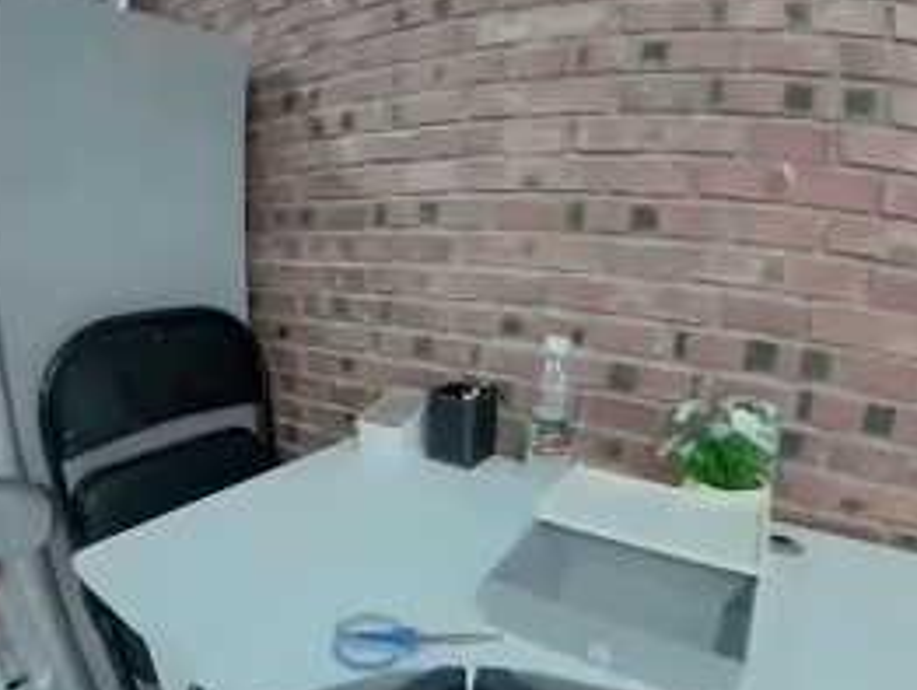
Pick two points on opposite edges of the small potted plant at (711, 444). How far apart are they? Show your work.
True size ≈ 13.5 cm
Endpoints: (668, 437), (775, 456)
Apparent size = √((775 − 668)² + (456 − 437)²) = 109 px
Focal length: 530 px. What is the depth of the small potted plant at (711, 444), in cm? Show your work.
Depth = focal length × true size / apparent size = 530 × 13.5 / 109 = 65.6 cm
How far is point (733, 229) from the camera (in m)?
0.652
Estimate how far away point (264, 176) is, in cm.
102.6
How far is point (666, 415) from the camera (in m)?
0.758
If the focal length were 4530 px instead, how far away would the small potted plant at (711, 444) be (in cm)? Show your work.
Depth = focal length × true size / apparent size = 4530 × 13.5 / 109 = 561.1 cm
